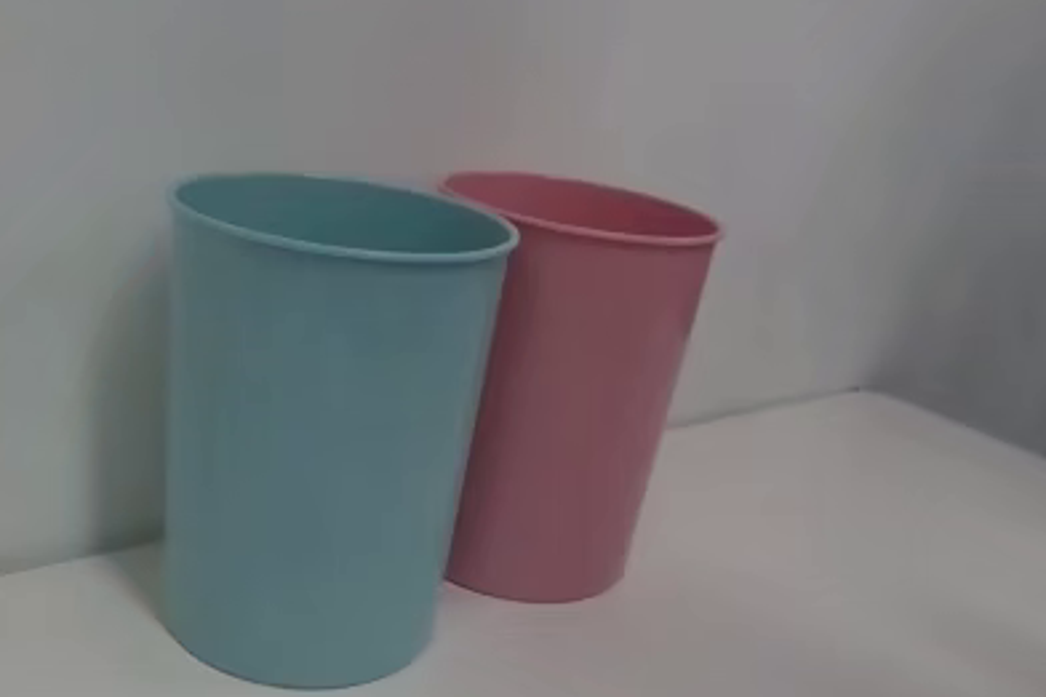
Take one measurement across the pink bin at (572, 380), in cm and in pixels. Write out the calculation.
Physical size ≈ 25.7 cm
Edge pixels: (580, 182), (580, 599)
Size in pixels = 599 - 182 = 417 px
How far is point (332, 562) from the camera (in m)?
0.480
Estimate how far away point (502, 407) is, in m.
0.571
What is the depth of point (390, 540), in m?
0.487
